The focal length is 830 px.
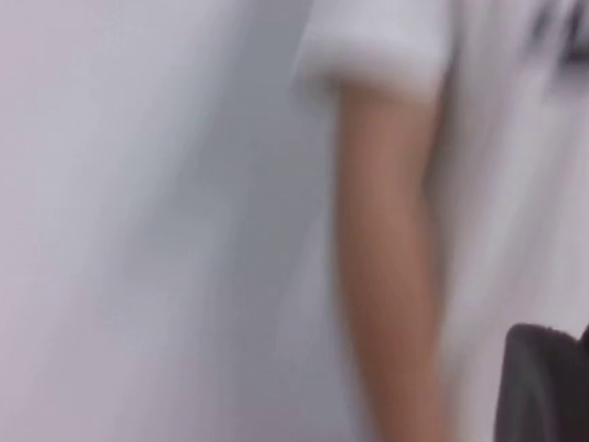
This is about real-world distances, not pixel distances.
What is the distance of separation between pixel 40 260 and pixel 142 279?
70mm

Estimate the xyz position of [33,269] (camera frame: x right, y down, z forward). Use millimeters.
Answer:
(-176, 33, 554)

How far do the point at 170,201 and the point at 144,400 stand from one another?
14.4 cm

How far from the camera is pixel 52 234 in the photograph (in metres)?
0.553

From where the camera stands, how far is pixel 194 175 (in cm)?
57.0

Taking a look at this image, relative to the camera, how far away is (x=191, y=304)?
23.02 inches

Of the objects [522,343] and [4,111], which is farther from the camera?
[4,111]

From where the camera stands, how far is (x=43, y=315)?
0.560 metres

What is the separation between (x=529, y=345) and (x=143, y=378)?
505 mm

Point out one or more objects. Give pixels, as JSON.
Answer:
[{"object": "blurred person", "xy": [463, 143]}]

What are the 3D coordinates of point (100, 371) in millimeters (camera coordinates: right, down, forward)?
(-135, 105, 576)

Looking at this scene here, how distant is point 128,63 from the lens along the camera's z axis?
0.546 metres

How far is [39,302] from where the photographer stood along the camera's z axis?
1.832 ft

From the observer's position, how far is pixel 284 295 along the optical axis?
23.64 inches

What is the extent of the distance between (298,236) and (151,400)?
6.16 inches

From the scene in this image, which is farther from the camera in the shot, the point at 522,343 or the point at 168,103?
the point at 168,103

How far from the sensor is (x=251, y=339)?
60.0 cm
